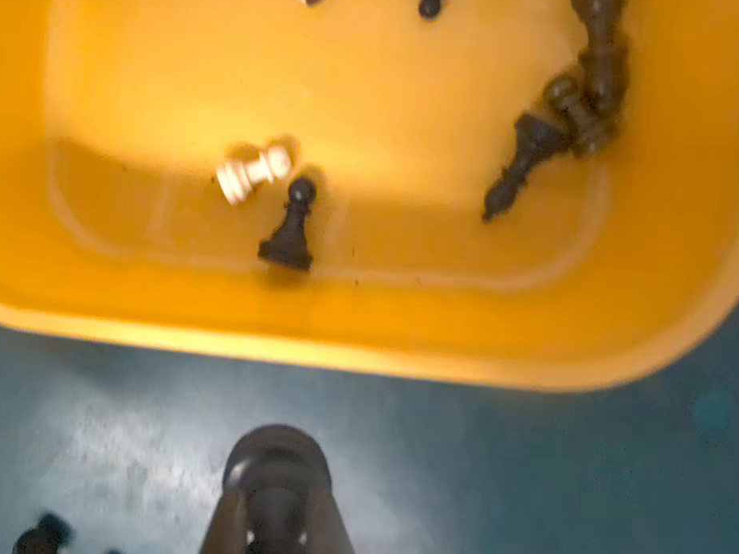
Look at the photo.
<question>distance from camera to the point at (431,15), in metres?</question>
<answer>0.198 m from the camera.</answer>
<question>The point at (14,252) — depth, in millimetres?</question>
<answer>The depth is 170 mm.</answer>
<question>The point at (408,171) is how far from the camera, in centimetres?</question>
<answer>That's 21.0 cm.</answer>
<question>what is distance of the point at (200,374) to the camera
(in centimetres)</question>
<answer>22.3 cm or so.</answer>
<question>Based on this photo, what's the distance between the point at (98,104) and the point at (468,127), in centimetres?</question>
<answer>Somewhere around 14.9 cm.</answer>
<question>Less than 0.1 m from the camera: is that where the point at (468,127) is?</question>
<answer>nope</answer>
